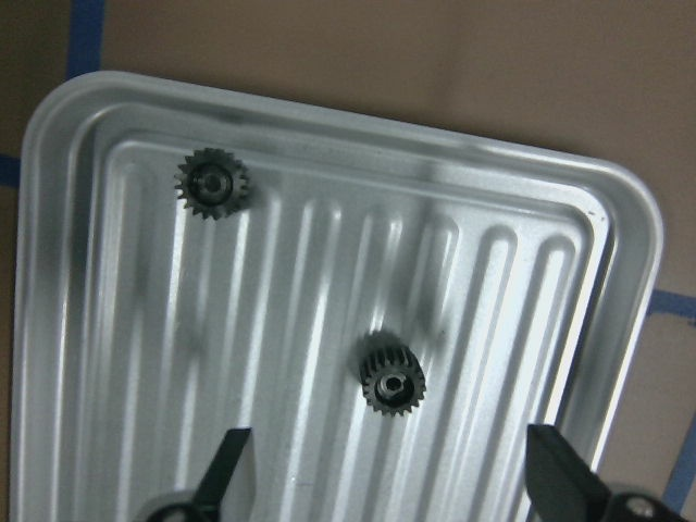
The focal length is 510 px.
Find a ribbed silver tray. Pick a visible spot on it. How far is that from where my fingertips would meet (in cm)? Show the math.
Where the fingertips would meet: pixel (387, 444), depth ≈ 16.0 cm
Ribbed silver tray: pixel (348, 124), depth ≈ 15.1 cm
Ahead = object depth - fingertip depth = 15.1 - 16.0 = -0.9 cm
Right of the fingertips ≈ -1.2 cm
Down from the fingertips ≈ -9.9 cm
Distance = sqrt(ahead^2 + right^2 + down^2) = sqrt((-0.9)^2 + (-1.2)^2 + (-9.9)^2) = 10.0 cm
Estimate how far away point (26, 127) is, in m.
0.145
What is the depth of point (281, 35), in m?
0.157
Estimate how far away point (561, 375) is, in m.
0.182
